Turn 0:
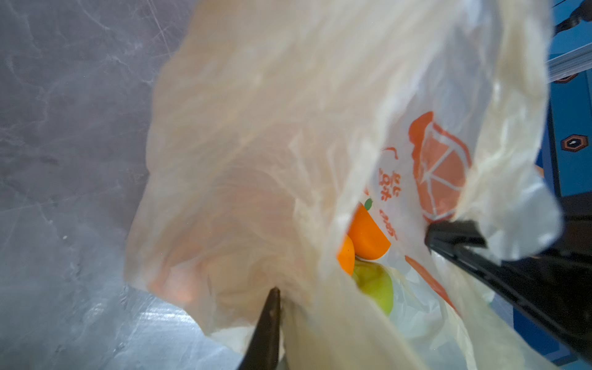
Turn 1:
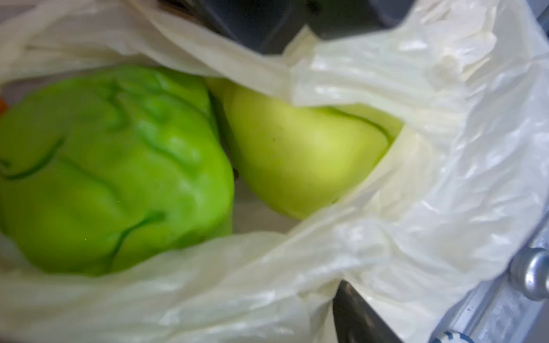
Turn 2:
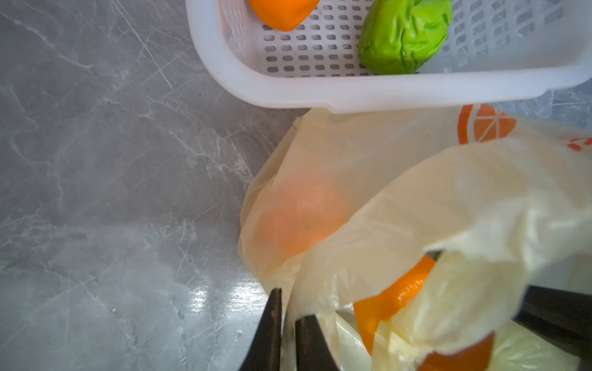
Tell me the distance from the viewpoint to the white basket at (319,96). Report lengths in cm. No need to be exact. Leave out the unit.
10
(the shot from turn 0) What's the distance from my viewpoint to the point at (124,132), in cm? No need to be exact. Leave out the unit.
21
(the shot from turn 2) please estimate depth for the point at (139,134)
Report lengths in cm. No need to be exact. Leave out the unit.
18
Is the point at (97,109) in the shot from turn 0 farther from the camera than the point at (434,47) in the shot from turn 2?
Yes
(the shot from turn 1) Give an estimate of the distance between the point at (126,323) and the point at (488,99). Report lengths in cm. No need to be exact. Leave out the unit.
14
